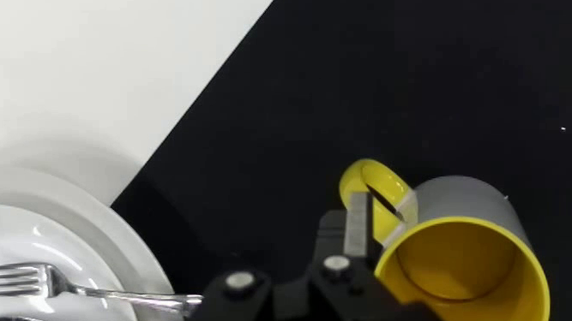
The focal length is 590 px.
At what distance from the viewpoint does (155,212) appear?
1.345ft

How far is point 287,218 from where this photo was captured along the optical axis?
0.38 metres

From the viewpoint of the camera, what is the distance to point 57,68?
0.41m

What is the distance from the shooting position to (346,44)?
34.7 cm

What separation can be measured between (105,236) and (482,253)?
243mm

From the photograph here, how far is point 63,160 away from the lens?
1.389 feet

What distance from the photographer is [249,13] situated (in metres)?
0.36

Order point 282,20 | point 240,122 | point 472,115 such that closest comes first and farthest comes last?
point 472,115 → point 282,20 → point 240,122

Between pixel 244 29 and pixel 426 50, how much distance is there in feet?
0.37

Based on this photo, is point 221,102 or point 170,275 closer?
point 221,102

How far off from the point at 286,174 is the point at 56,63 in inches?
6.63

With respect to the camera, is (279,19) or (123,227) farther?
(123,227)

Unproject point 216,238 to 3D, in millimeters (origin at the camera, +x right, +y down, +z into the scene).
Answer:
(-44, 52, 400)

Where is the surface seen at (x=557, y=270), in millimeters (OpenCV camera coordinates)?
(165, 67, 337)

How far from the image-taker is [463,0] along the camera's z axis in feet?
1.05

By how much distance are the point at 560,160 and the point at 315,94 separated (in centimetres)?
15.1

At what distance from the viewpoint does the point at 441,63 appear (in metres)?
0.33

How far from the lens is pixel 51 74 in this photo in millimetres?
412

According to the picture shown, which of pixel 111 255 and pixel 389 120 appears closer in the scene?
pixel 389 120

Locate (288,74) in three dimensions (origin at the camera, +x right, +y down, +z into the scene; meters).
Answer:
(0.003, -0.053, 0.362)

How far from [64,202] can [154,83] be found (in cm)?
9.9

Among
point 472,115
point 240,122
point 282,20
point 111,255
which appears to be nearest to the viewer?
point 472,115

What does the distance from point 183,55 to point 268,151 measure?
0.08 metres
